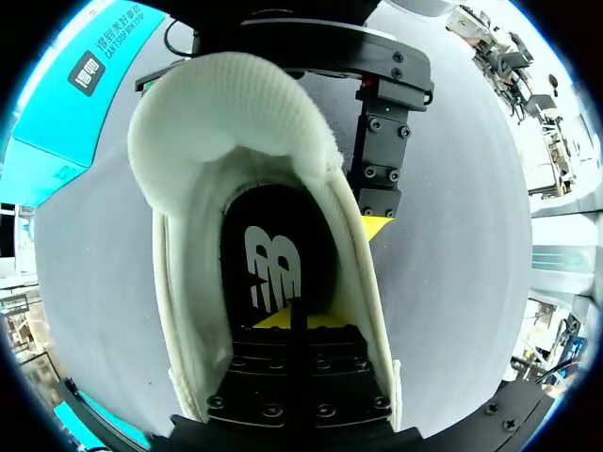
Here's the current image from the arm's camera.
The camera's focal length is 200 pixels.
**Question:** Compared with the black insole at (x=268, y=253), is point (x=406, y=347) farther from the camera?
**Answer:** yes

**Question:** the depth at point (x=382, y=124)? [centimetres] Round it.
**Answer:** about 7 cm

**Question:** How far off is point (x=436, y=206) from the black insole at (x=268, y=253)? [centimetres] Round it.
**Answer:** about 15 cm

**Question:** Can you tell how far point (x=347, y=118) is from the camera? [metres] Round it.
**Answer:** about 0.14 m

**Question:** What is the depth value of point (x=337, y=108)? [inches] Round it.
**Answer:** about 6 in

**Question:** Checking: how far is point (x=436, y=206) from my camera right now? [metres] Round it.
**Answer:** about 0.15 m

